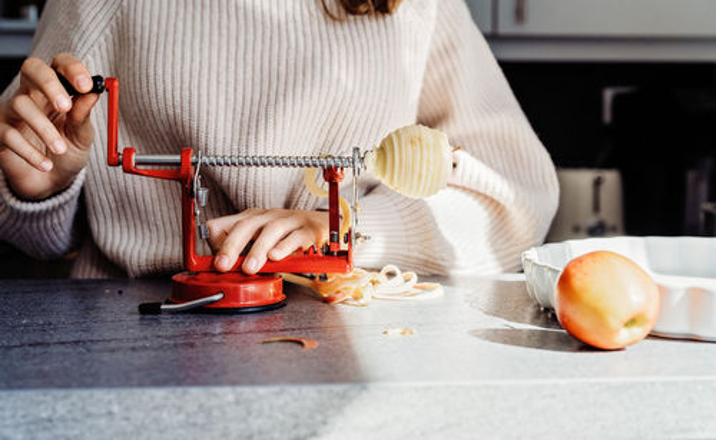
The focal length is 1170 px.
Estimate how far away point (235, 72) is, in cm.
120.6
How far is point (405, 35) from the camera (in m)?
1.279
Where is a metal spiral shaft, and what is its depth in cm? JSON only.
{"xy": [261, 159], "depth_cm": 88.3}
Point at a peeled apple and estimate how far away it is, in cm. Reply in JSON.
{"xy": [413, 161], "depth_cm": 87.6}
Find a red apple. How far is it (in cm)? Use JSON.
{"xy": [606, 300], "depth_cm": 78.7}
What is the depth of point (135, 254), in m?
1.196
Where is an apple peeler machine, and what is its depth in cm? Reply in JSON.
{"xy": [194, 201], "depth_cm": 91.8}
